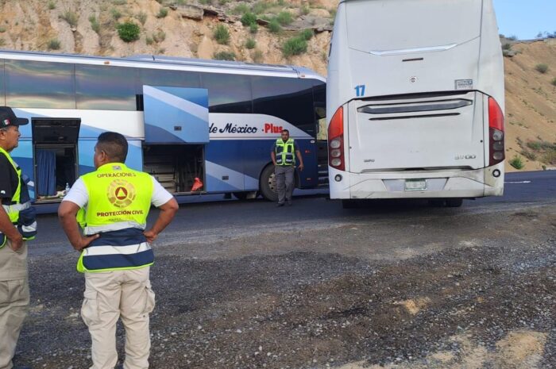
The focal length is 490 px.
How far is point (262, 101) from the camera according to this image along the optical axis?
13695mm

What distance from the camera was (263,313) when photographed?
4.38m

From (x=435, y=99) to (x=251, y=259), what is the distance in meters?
3.61

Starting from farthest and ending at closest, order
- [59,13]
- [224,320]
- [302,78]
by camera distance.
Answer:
1. [59,13]
2. [302,78]
3. [224,320]

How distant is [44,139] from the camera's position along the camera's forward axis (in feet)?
36.6

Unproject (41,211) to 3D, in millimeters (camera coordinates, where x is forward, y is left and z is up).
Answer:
(12445, 5945, -679)

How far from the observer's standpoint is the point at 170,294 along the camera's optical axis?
4.89 m

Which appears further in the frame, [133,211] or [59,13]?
[59,13]

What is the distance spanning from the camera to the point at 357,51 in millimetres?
7602

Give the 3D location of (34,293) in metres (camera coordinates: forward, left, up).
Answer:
(5.00, 2.46, -1.10)

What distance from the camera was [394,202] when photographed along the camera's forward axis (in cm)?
1069

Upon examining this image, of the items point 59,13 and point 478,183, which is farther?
point 59,13

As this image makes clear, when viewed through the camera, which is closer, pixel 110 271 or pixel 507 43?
pixel 110 271

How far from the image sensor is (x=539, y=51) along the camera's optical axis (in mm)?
54750

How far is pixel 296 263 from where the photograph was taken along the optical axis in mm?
5836

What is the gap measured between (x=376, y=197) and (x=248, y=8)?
34514 millimetres

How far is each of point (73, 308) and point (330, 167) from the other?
178 inches

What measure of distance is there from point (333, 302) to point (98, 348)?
2.24 meters

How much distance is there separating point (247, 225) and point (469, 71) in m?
4.34

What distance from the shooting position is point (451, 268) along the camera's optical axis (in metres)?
5.59

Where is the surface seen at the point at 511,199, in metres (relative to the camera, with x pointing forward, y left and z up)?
(10.89, -5.15, -0.33)

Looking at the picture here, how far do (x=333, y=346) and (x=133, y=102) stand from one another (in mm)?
9799

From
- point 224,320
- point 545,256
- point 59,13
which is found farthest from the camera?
point 59,13
